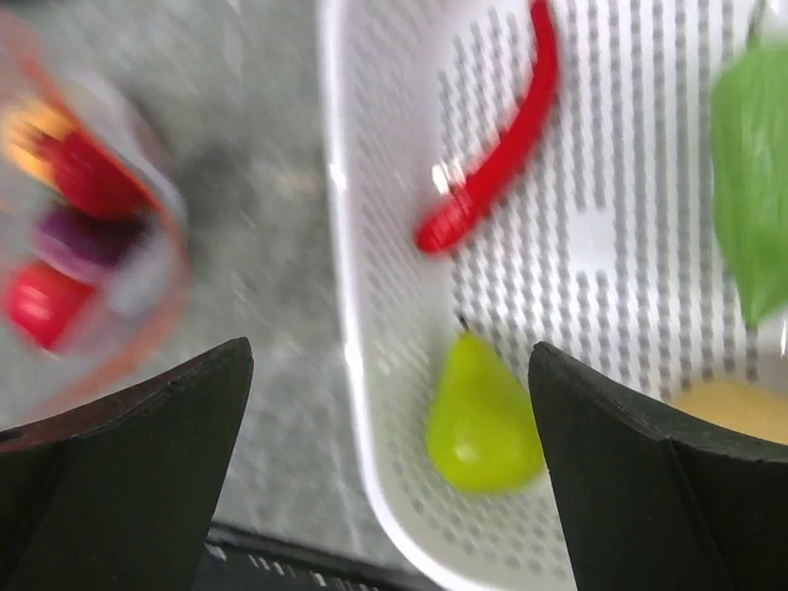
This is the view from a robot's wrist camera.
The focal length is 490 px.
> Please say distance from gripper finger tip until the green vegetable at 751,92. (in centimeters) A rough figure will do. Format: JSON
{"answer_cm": 20}
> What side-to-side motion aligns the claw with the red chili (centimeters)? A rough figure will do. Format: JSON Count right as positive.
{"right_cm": 3}
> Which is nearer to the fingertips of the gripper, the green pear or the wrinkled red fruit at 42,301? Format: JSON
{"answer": "green pear"}
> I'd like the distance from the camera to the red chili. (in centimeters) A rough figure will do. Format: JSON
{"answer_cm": 28}
